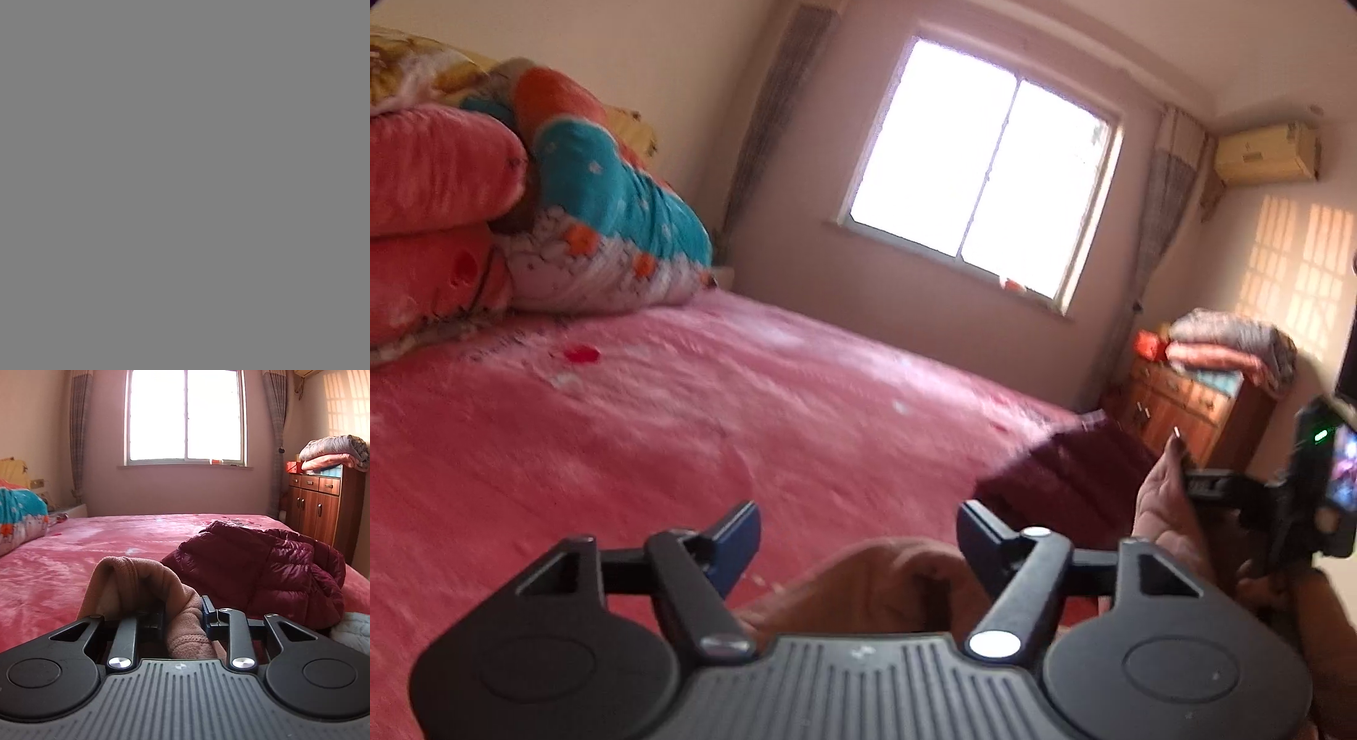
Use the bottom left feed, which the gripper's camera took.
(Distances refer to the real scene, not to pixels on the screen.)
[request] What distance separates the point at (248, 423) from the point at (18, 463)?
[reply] around 220 cm
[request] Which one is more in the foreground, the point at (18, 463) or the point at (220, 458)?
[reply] the point at (18, 463)
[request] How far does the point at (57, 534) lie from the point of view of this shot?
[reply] around 70 cm
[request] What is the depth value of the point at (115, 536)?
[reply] around 60 cm
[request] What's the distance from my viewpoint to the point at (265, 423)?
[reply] around 177 cm
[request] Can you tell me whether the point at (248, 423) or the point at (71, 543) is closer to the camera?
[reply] the point at (71, 543)
